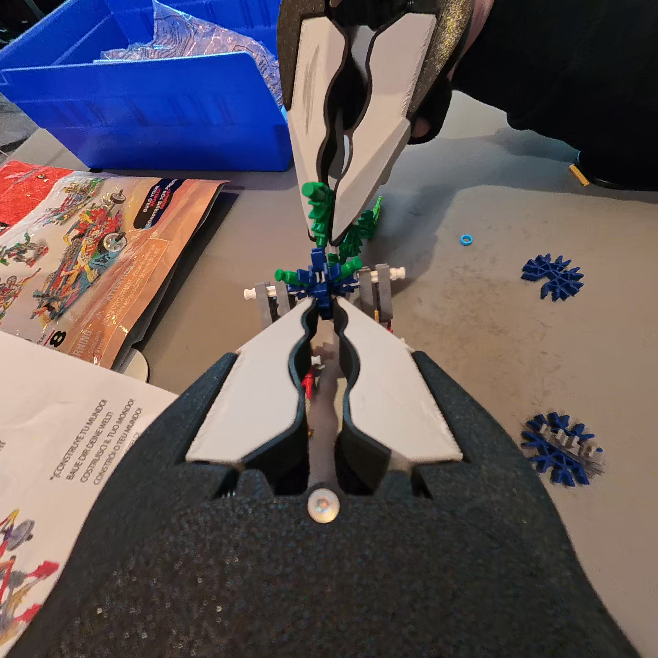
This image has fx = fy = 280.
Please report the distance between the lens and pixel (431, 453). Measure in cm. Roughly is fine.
6 cm.
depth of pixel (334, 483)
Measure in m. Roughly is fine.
0.17 m.
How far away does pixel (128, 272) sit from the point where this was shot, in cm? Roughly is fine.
23 cm.
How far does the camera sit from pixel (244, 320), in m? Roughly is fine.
0.23 m.
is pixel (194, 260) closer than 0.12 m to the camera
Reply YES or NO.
NO.
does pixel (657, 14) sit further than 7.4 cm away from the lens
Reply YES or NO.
YES.
